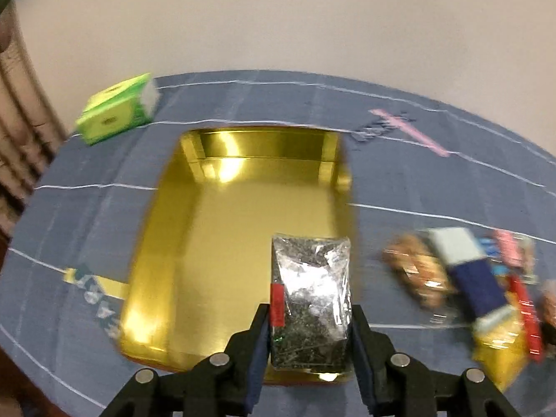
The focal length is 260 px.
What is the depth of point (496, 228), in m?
0.28
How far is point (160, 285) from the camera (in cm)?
20.7
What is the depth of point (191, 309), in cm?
20.7
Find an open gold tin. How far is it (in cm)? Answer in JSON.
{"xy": [214, 247], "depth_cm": 23.5}
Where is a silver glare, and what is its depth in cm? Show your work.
Pixel: (312, 288)
Edges: (307, 372), (313, 237)
Span in pixels = √((313 - 307)² + (372 - 237)²) = 135 px
Real span ≈ 6.1 cm
Distance from the camera = focal length · real span / span in pixels = 260 · 6.1 / 135 = 11.7 cm
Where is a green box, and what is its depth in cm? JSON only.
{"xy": [114, 109], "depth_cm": 26.8}
